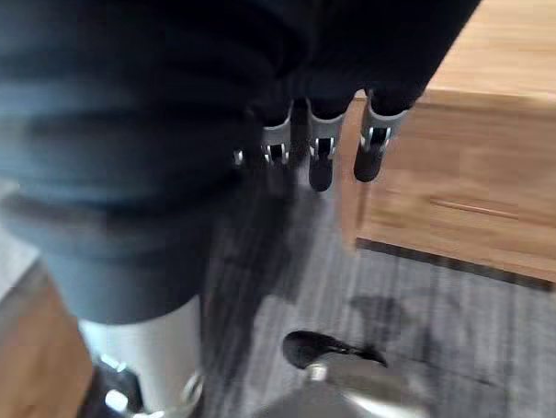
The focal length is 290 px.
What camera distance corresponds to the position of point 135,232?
0.281 ft

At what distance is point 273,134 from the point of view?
16.8cm

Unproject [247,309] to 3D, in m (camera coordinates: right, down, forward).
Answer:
(-0.080, 0.265, 0.744)

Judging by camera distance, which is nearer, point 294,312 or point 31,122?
point 31,122

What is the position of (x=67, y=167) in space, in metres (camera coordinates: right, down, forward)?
(-0.048, -0.009, 0.066)

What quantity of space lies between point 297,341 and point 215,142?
0.613 meters

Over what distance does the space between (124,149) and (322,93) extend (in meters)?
0.059

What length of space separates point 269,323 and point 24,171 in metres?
0.720

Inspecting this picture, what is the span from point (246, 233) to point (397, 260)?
1.376 feet

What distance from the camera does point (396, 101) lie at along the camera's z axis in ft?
0.432

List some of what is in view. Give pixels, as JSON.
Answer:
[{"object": "wooden nightstand", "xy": [468, 177]}]

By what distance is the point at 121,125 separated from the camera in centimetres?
6.3

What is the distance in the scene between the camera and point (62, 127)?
6.1 cm

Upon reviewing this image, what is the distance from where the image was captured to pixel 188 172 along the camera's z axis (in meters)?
0.078

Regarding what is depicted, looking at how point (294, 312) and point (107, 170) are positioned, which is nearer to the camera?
point (107, 170)

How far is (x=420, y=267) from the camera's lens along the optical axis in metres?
0.746

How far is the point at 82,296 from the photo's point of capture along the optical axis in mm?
127
